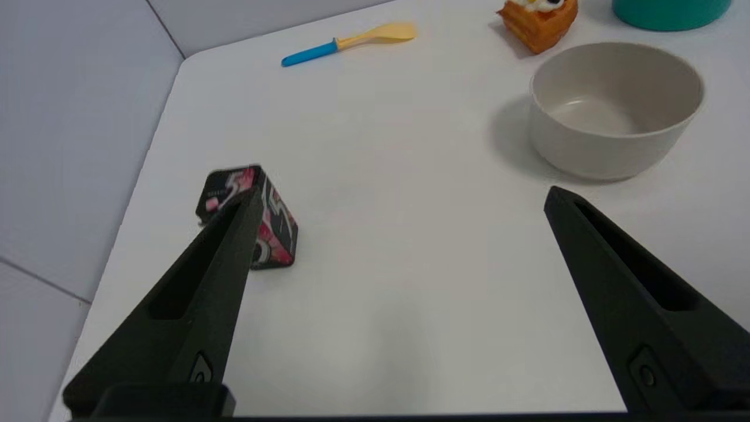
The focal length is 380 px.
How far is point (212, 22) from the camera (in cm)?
54.5
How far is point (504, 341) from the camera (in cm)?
23.6
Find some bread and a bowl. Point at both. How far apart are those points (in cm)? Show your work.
Bread: at (537, 27), depth ≈ 38.1 cm
Bowl: at (616, 89), depth ≈ 32.1 cm
Offset in the image plane ≈ 9.4 cm
Depth offset = 38.1 - 32.1 = 6.0 cm
Distance = √(offset in the image plane² + depth offset²) = √(9.4² + 6.0²) = 11.2 cm
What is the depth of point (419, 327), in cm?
25.2
